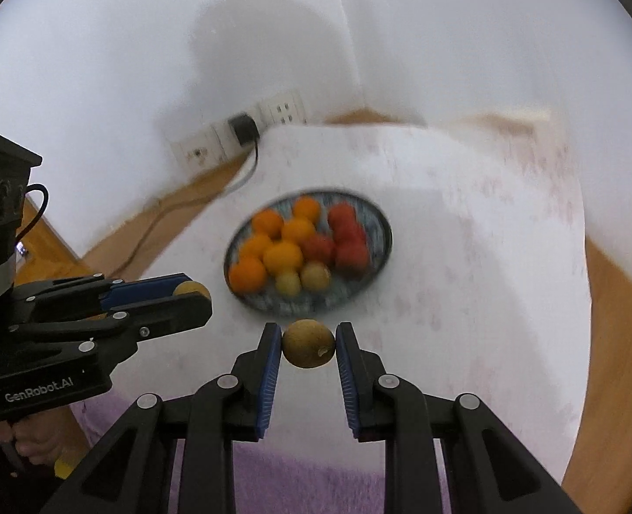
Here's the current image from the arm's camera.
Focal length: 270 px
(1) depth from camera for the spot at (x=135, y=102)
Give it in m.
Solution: 0.34 meters
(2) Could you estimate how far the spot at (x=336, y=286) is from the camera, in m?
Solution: 0.24 meters
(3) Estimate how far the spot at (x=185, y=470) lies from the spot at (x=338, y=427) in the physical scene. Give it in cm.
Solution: 15 centimeters
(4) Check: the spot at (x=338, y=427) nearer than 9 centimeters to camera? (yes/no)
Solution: no
